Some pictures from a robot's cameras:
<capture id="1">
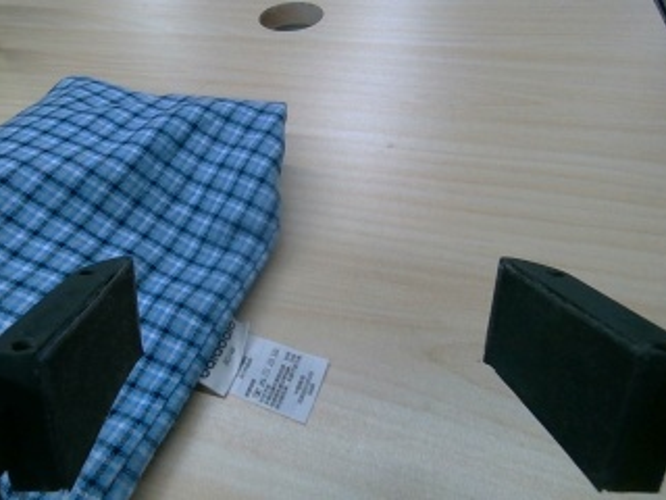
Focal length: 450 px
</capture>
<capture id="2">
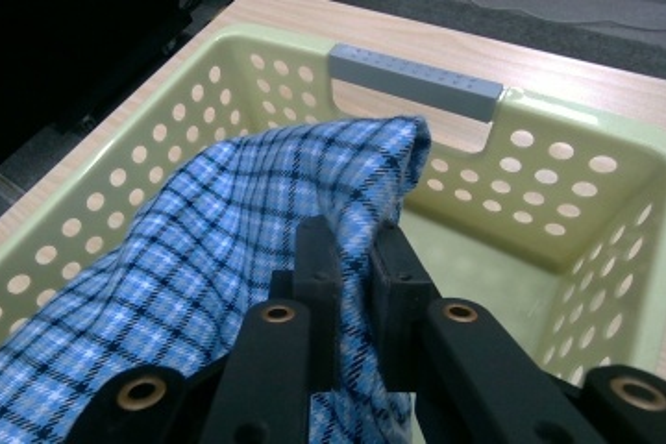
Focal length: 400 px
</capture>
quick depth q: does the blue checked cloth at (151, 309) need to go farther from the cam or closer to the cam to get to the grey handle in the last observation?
Farther.
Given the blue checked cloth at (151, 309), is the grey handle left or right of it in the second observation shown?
Right.
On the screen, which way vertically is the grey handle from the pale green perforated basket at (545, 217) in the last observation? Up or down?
Up.
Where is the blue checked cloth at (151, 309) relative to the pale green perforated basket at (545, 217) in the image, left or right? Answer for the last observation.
Left.
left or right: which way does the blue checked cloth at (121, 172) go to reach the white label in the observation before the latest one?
Right.
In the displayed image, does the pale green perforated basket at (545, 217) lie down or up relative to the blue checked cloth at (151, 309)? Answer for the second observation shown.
Up.
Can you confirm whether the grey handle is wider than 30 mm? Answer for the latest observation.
No.
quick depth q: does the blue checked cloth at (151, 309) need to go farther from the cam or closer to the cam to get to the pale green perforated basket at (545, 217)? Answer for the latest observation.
Farther.
